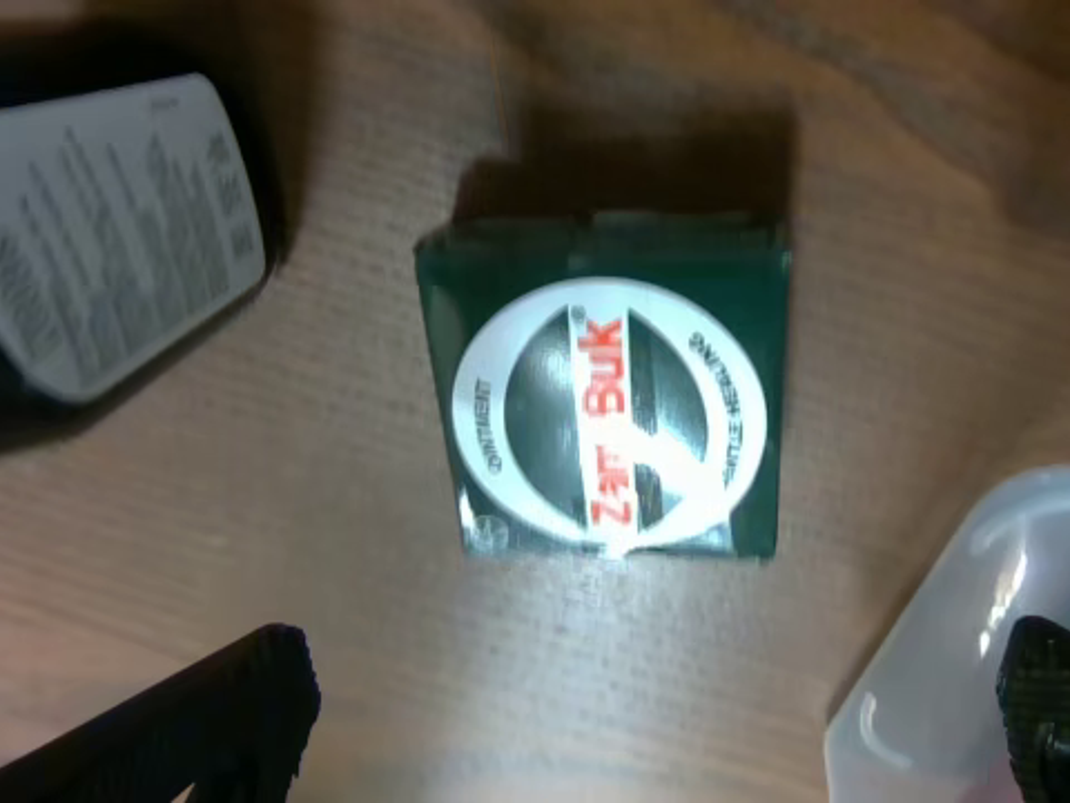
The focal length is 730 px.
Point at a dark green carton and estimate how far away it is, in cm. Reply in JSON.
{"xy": [605, 322], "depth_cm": 11.7}
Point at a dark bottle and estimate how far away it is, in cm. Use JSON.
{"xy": [101, 204], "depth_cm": 9.3}
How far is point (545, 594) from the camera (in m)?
0.184
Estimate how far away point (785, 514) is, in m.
0.168
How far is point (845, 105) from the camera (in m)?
0.124
